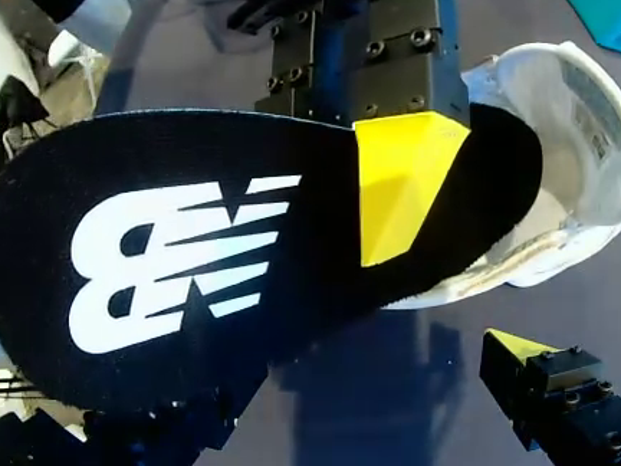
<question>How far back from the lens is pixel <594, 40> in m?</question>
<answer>0.189 metres.</answer>
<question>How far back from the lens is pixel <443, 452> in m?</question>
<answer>0.174 metres.</answer>
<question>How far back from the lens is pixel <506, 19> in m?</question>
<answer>0.215 metres.</answer>
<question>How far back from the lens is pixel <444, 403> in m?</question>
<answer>0.181 metres.</answer>
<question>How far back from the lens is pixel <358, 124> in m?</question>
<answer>0.063 metres.</answer>
